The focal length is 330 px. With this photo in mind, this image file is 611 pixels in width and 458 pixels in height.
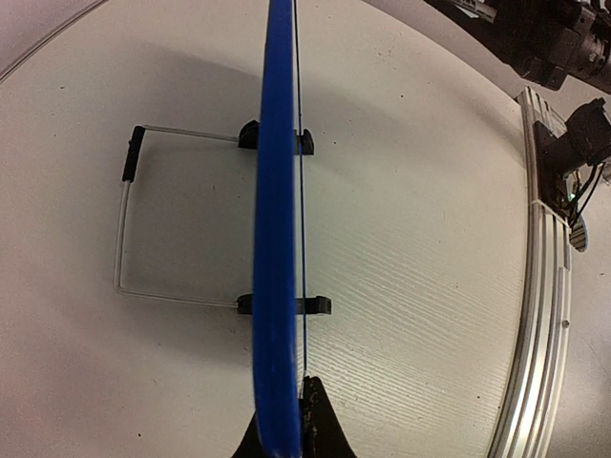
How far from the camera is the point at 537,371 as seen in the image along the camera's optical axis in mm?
286

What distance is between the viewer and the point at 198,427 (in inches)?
8.06

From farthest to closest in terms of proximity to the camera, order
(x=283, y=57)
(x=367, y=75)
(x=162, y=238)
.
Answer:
(x=367, y=75)
(x=162, y=238)
(x=283, y=57)

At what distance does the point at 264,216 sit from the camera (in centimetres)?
4.9

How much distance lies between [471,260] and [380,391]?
7.13 inches

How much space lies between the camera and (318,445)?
5.9cm

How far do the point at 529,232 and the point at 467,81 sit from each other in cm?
28.5

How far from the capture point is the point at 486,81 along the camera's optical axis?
51.0cm

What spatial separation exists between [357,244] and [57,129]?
328 mm

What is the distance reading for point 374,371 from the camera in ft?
0.841

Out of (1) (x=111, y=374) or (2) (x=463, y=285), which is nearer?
(1) (x=111, y=374)

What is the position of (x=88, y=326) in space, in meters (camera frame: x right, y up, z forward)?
(-0.164, -0.082, 0.211)

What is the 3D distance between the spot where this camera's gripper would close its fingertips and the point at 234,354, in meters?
0.158

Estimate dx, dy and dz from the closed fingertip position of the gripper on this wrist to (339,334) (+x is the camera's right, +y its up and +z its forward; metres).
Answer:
(0.035, -0.042, 0.168)

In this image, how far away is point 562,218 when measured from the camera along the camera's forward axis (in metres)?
0.399

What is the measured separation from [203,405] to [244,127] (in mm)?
256

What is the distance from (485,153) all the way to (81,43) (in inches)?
22.89

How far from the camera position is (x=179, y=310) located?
0.237 meters

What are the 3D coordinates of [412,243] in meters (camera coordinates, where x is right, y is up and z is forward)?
(0.118, -0.021, 0.317)

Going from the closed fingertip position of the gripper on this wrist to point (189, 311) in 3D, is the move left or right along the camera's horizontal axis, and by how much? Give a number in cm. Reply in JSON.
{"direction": "left", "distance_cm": 8.5}

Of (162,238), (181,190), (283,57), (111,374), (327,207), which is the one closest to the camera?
(283,57)

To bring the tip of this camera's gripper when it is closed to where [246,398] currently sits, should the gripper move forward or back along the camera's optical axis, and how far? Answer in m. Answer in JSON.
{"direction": "forward", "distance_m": 0.130}

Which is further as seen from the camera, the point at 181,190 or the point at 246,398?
the point at 181,190

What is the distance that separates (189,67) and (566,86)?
713 mm

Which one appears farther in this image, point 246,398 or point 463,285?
point 463,285

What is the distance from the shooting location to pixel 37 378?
181 millimetres

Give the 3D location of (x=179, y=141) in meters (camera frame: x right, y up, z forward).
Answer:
(-0.113, 0.079, 0.294)
